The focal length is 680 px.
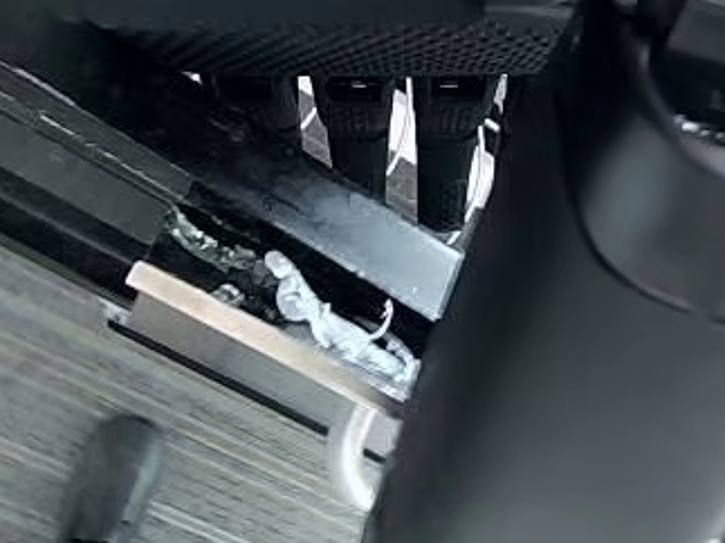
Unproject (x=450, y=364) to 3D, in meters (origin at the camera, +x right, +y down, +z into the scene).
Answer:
(0.009, 0.010, 0.073)

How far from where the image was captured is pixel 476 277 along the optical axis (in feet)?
0.221

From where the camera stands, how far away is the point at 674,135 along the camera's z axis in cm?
4.8

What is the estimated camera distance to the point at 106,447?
65.1 centimetres

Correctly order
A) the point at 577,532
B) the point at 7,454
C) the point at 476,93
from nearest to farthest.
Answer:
the point at 577,532 < the point at 476,93 < the point at 7,454

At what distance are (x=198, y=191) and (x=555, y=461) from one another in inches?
2.79

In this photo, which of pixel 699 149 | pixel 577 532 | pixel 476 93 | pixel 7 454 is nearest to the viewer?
pixel 699 149

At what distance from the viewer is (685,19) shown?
47mm

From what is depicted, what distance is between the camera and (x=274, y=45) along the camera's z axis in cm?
9.6

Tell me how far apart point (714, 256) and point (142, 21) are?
5.4 centimetres

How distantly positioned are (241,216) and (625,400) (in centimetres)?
7.0

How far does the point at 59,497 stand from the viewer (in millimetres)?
658

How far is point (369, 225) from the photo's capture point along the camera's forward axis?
116 mm

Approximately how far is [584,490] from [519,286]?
0.076ft

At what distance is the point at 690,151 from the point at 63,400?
69.0 centimetres

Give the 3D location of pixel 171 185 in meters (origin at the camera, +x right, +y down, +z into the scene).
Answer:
(-0.031, -0.014, 0.113)

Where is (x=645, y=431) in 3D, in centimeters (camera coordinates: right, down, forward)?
(2.6, 1.5, 6.2)

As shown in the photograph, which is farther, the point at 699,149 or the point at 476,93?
the point at 476,93

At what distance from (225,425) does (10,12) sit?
2.082 ft

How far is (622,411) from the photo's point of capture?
6.2cm

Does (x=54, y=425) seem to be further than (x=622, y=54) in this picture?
Yes

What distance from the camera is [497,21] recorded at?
81mm
